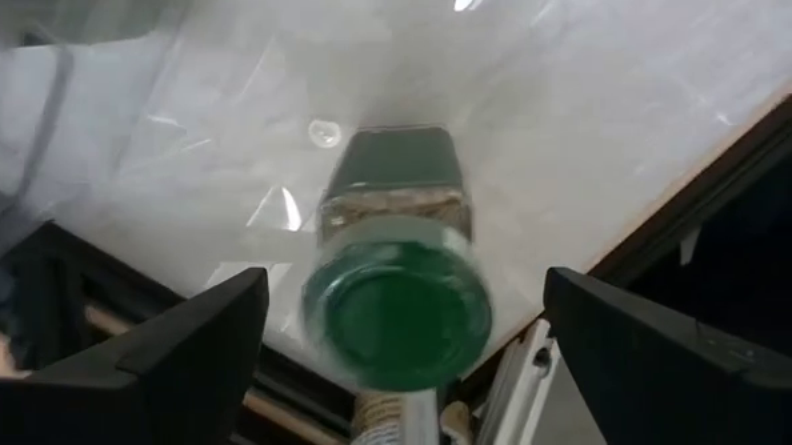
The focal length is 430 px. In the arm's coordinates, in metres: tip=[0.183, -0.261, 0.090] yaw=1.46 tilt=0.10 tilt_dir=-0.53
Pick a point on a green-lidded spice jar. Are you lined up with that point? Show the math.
Green-lidded spice jar: at (398, 304)
Where the gripper would land: (409, 285)
Error right in the picture ~ -0.003 m
Error up in the picture ~ 0.005 m, ignoring height (the point only appears below the landing spot because of the viewpoint)
Picture right, in the arm's axes = (cos(yaw), sin(yaw)) = (cos(1.46), sin(1.46)) = (0.111, 0.994)
Picture up, in the arm's axes = (-sin(yaw), cos(yaw)) = (-0.994, 0.111)
Move = error right * picture right + error up * picture up = -0.003 * (0.111, 0.994) + 0.005 * (-0.994, 0.111) = (-0.005, -0.002) m
New position = tip + move = (0.183, -0.261) + (-0.005, -0.002) = (0.178, -0.263) m
Length of the move = sqrt((-0.005)**2 + (-0.002)**2) = 0.005 m
Lined up (within 0.02 m)? 0.005 < 0.02, so yes
